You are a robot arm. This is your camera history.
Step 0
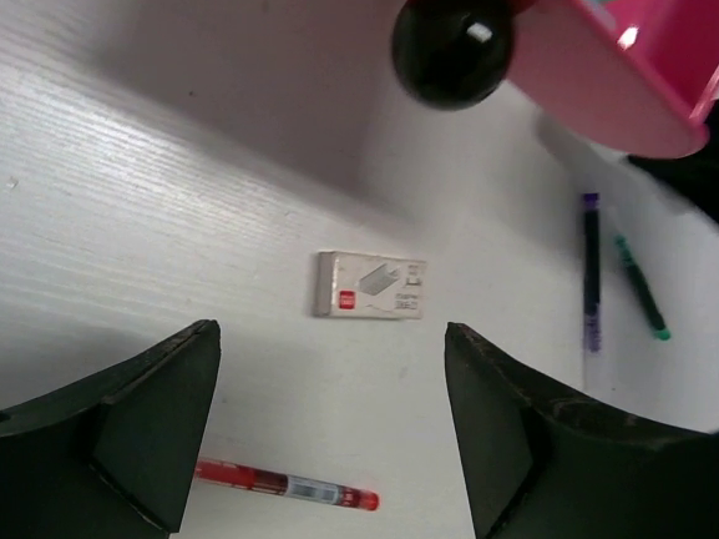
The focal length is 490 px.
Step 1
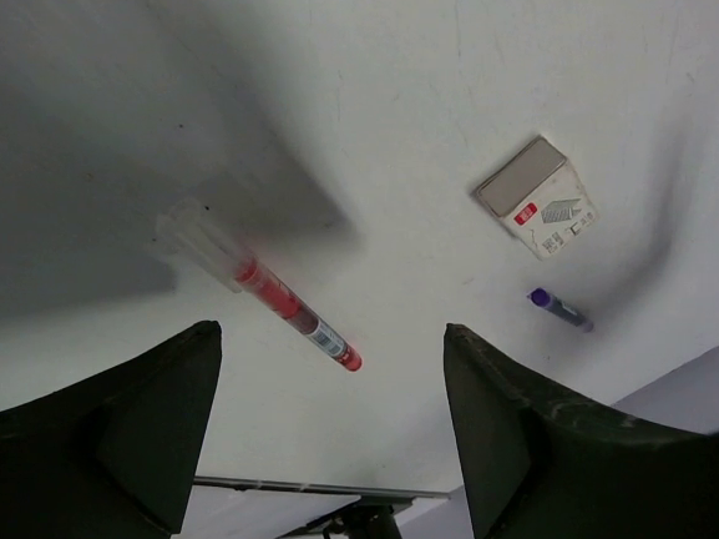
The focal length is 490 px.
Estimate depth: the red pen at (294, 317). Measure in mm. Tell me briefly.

184 millimeters, roughly.

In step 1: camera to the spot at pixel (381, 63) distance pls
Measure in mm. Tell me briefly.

Approximately 125 millimeters.

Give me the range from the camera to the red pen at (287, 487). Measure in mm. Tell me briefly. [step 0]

229 millimeters, roughly.

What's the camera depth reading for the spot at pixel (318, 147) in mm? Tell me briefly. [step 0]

Around 232 millimeters.

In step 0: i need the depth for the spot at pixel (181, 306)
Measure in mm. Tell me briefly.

About 204 millimeters.

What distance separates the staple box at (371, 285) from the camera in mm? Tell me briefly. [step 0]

I'd say 234 millimeters.

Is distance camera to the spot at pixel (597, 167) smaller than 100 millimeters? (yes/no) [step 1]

No.

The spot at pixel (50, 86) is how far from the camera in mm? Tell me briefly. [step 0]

Maybe 175 millimeters.

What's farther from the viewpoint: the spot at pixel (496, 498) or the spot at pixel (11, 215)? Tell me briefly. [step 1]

That's the spot at pixel (11, 215).

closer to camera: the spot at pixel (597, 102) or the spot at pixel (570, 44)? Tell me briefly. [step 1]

The spot at pixel (570, 44) is closer to the camera.

